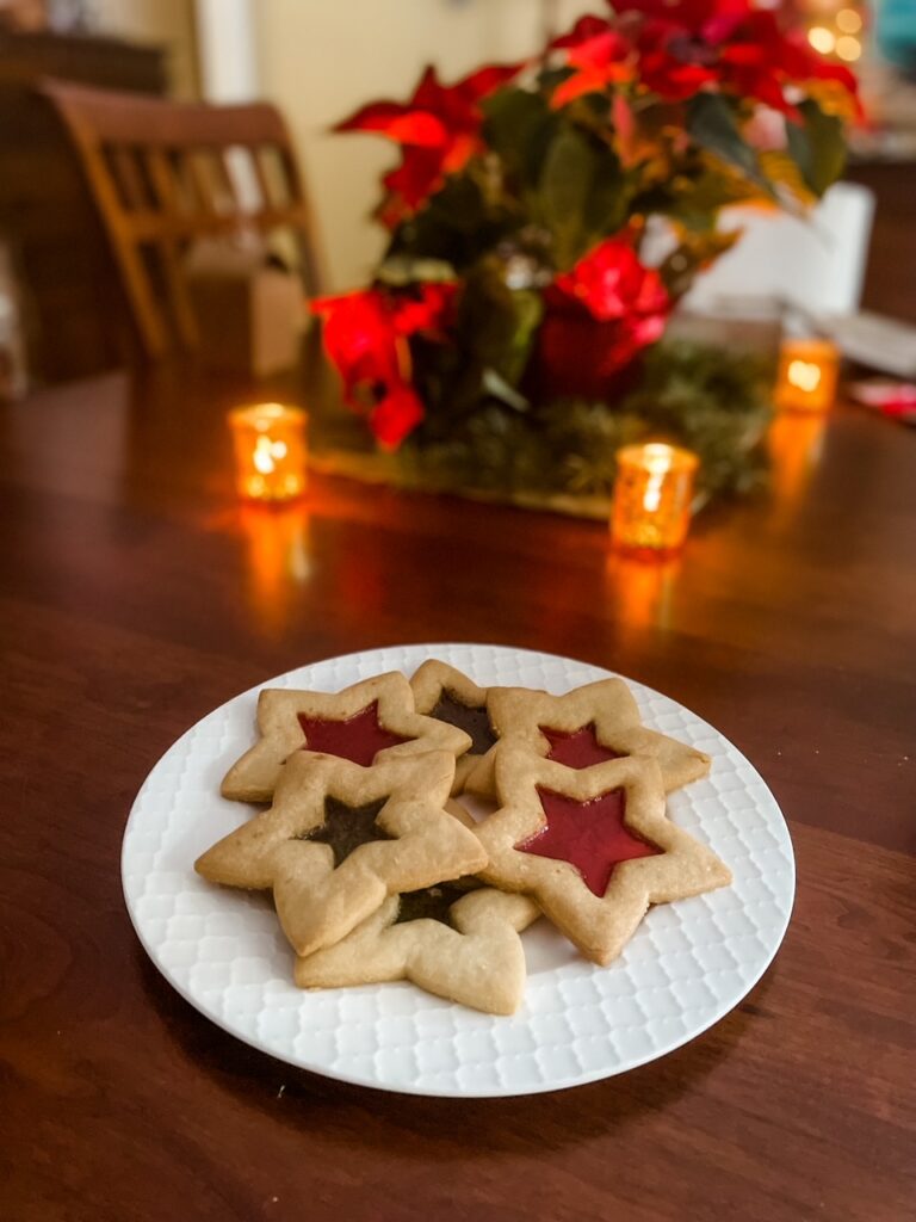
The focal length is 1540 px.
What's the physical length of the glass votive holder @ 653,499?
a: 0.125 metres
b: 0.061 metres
b
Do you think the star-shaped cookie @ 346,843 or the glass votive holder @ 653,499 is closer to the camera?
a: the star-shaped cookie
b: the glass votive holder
a
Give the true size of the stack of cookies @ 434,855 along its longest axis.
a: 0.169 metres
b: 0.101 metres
a
